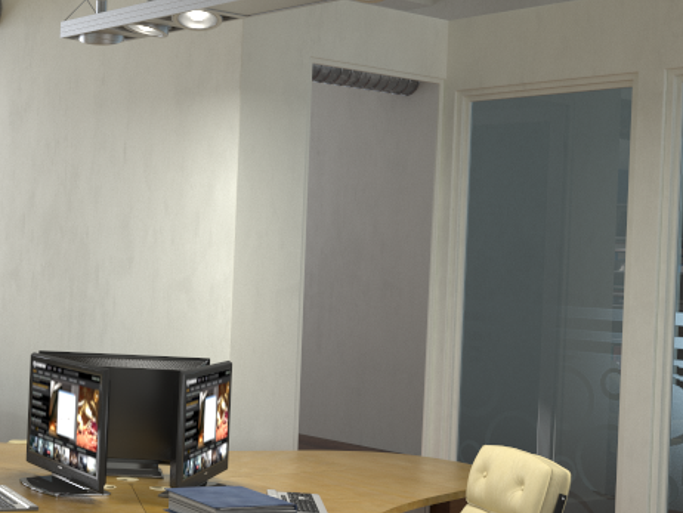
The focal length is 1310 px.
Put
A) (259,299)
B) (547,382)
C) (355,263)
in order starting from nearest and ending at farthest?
(259,299), (547,382), (355,263)

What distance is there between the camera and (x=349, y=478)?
6.43 metres

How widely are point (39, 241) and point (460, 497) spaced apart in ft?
13.5

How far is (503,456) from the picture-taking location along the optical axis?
5.75 metres

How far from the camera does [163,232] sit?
8.19 meters

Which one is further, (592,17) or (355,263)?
(355,263)

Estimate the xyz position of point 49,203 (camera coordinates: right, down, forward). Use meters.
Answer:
(-2.05, -0.38, 9.12)

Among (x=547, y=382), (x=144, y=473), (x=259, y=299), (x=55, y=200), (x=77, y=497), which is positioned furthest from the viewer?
(x=55, y=200)

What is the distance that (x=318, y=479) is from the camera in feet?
20.7

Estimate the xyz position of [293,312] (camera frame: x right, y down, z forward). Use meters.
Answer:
(-0.30, 0.34, 8.07)

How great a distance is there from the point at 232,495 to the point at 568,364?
14.2ft

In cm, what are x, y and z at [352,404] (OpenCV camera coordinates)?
(9, 148, 1349)

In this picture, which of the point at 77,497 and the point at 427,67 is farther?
the point at 427,67

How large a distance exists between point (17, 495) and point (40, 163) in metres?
4.44

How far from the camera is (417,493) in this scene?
6.15m

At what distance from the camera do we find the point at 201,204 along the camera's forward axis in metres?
7.94

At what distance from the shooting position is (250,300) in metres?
7.83

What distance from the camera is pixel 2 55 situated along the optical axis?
9.66 meters

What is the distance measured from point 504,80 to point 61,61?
2993 millimetres

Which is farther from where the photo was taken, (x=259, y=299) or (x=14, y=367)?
(x=14, y=367)

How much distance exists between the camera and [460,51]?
893cm

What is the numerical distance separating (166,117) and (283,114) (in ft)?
2.55

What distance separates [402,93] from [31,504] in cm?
863
